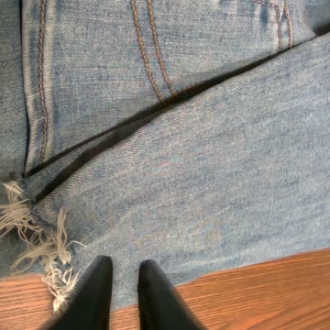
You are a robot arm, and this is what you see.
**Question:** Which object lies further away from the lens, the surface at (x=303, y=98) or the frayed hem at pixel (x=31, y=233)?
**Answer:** I'd go with the surface at (x=303, y=98).

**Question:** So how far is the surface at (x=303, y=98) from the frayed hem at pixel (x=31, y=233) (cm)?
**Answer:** 20.5 cm or so.

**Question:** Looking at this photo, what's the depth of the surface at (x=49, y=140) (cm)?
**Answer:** Roughly 15.7 cm from the viewpoint.

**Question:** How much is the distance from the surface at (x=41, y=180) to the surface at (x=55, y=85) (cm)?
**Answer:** The distance is about 5.2 cm.

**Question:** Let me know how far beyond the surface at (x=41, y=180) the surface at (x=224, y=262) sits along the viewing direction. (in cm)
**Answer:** by 9.0 cm

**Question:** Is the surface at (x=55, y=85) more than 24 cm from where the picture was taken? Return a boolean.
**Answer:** false

